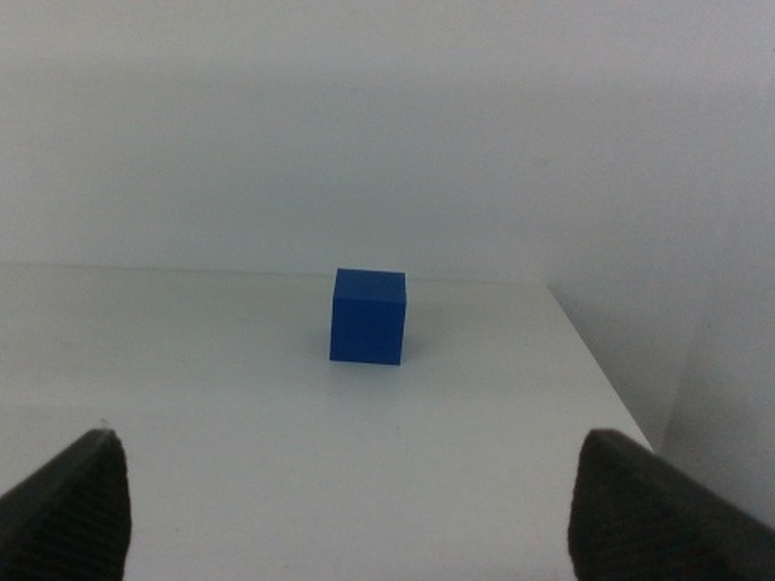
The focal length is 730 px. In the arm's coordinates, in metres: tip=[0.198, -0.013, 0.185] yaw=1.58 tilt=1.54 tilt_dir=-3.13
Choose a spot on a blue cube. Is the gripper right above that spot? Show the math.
Blue cube: at (368, 304)
Spot straight below the gripper: below the picture
Offset right in the picture ≈ 0.035 m
Offset up in the picture ≈ 0.358 m
Picture right, in the arm's axes = (cos(yaw), sin(yaw)) = (cos(1.58), sin(1.58)) = (-0.009, 1.000)
Picture up, in the arm's axes = (-sin(yaw), cos(yaw)) = (-1.000, -0.009)
Move = offset right × picture right + offset up × picture up = 0.035 × (-0.009, 1.000) + 0.358 × (-1.000, -0.009) = (-0.358, 0.032) m
Goal = tip + move = (0.198, -0.013) + (-0.358, 0.032) = (-0.160, 0.019) m
Length of the move = √((-0.358)² + 0.032²) = 0.359 m
Lined up (within 0.02 m)? 0.359 ≥ 0.02, so no
